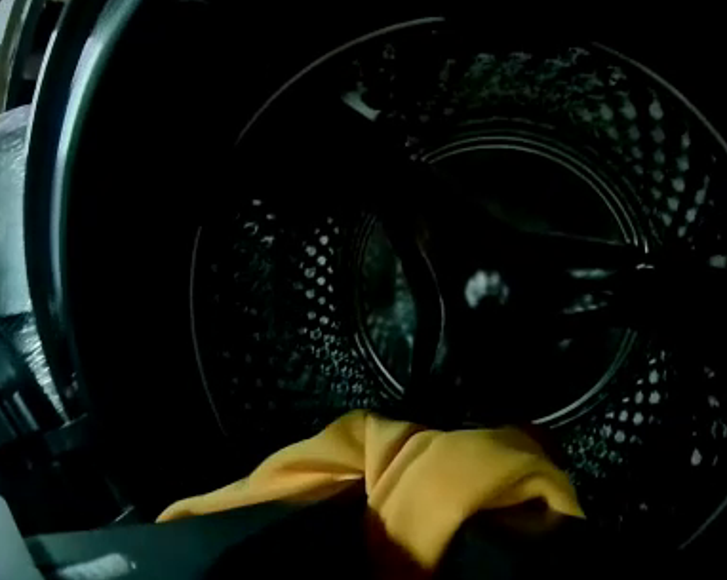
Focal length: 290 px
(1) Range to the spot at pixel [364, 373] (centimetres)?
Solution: 51 centimetres.
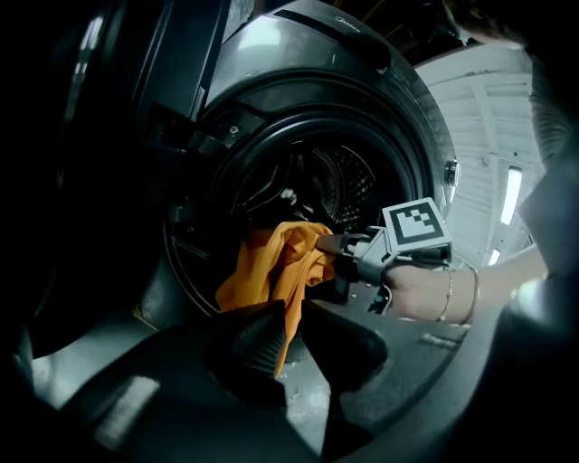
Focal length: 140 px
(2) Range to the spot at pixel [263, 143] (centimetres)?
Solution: 14 centimetres.
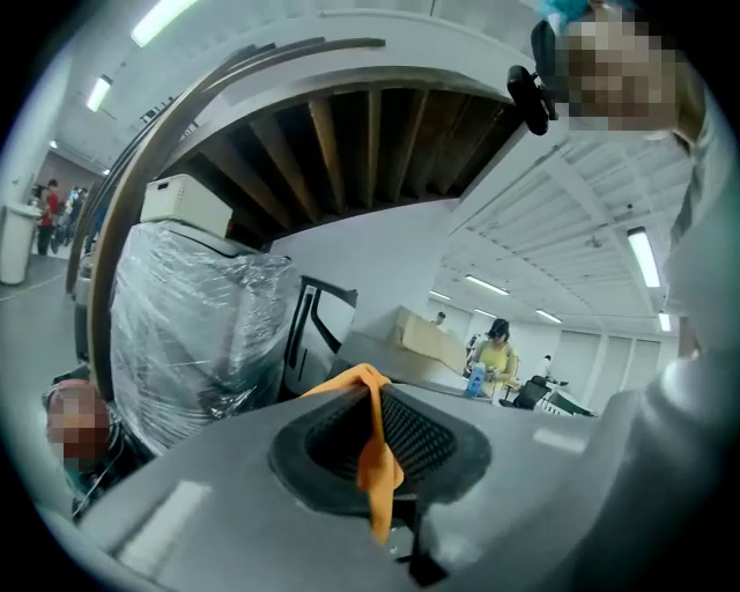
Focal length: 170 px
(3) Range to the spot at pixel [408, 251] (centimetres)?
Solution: 168 centimetres.
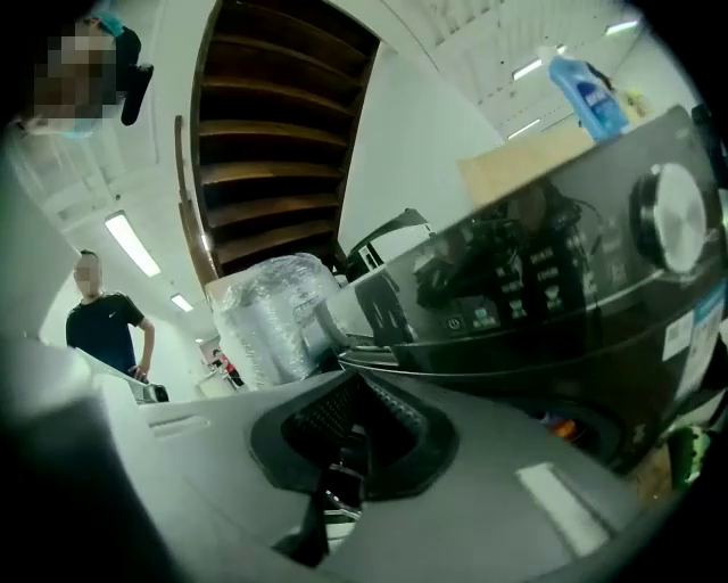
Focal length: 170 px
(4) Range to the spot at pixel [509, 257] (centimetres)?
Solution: 9 centimetres.
